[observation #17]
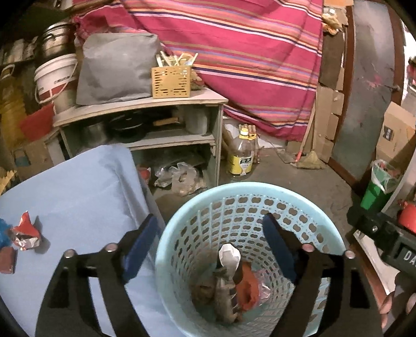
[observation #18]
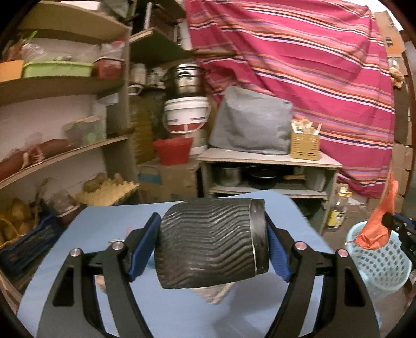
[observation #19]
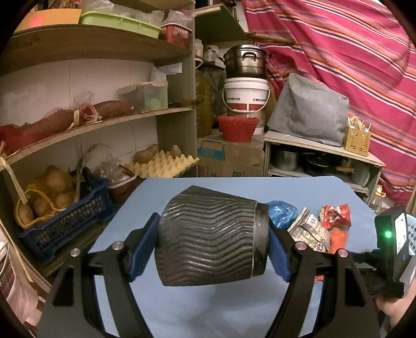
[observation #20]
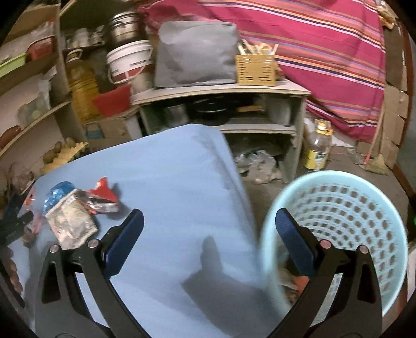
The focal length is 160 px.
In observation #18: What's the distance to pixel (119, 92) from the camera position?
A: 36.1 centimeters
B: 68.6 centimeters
B
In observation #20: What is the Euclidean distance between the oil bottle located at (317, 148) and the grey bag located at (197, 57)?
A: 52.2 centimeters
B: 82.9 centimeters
B
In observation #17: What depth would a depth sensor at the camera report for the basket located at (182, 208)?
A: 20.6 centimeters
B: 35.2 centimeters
A
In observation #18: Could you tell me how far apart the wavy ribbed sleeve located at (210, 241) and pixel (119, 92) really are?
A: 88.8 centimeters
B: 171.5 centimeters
A
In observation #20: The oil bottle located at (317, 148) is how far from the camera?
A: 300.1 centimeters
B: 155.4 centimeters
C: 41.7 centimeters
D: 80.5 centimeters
D
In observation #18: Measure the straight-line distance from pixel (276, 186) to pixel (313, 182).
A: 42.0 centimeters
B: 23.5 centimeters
B
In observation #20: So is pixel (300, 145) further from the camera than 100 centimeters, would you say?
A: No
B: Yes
A
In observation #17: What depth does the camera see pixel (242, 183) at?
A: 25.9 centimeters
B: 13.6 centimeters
A
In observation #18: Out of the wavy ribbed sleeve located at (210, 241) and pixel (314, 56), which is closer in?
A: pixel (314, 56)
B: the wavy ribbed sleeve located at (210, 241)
B
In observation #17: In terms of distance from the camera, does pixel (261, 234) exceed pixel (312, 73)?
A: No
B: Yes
A
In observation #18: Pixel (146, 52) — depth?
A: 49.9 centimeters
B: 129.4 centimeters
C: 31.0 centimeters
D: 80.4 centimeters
D
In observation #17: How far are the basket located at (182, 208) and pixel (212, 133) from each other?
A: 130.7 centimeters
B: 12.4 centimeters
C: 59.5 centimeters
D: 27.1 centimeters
C
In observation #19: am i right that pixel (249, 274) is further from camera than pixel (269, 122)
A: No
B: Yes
A
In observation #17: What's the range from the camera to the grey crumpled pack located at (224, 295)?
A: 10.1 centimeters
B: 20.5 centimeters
B
